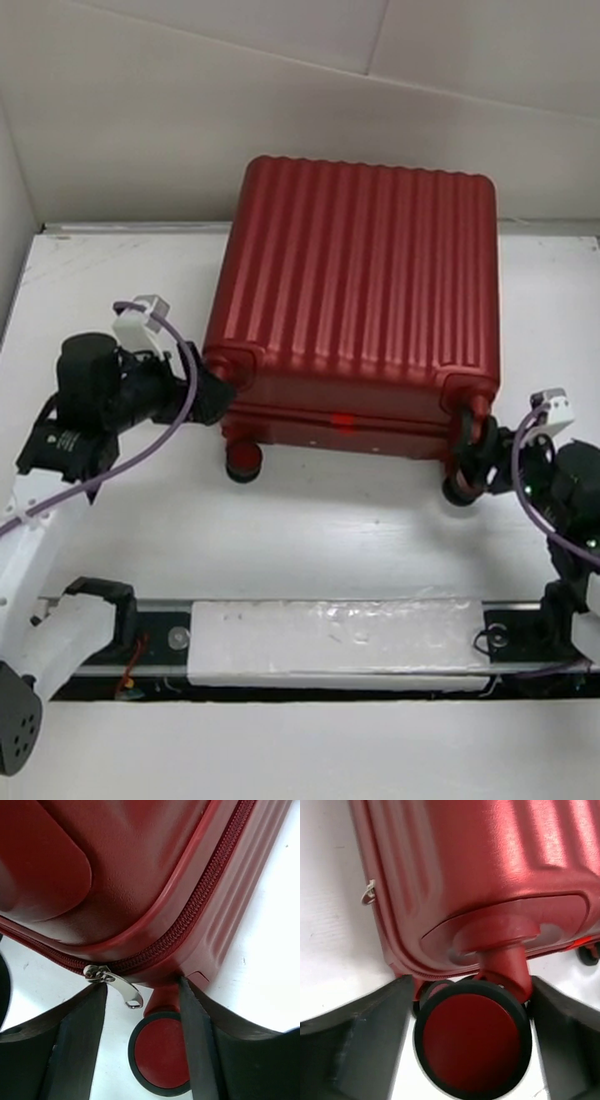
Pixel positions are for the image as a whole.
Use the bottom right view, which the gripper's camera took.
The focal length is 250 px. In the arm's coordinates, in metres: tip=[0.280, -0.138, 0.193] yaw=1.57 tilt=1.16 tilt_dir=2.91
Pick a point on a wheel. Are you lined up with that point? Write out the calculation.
Wheel: pixel (472, 1044)
Where the gripper would land, going straight down: (469, 980)
Error right in the picture ≈ -0.013 m
Error up in the picture ≈ -0.033 m
Picture right, in the arm's axes = (cos(yaw), sin(yaw)) = (cos(1.57), sin(1.57)) = (0.001, 1.000)
Picture up, in the arm's axes = (-sin(yaw), cos(yaw)) = (-1.000, 0.001)
Move = error right * picture right + error up * picture up = -0.013 * (0.001, 1.000) + (-0.033) * (-1.000, 0.001) = (0.033, -0.013) m
New position = tip + move = (0.280, -0.138) + (0.033, -0.013) = (0.313, -0.151) m
Length of the move = sqrt(0.033^2 + (-0.013)^2) = 0.035 m
Lined up (within 0.02 m)? 0.035 >= 0.02, so no
